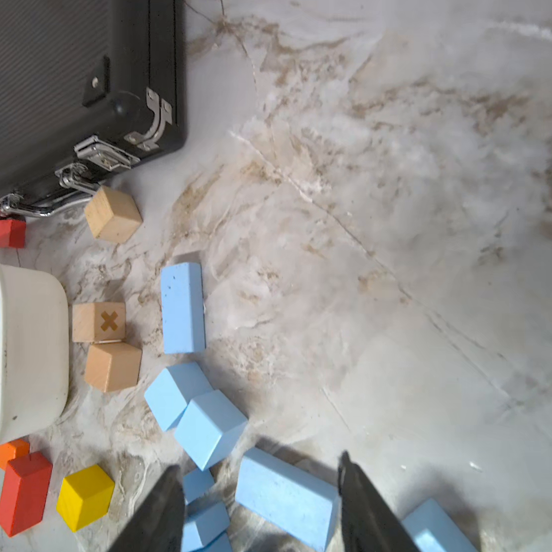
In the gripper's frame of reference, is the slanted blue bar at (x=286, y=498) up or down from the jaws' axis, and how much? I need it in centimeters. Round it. Go 10 centimeters down.
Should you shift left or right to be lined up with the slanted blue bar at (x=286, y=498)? Pretty sure it's right.
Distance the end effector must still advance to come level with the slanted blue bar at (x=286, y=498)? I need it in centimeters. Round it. I'd say 6 centimeters.
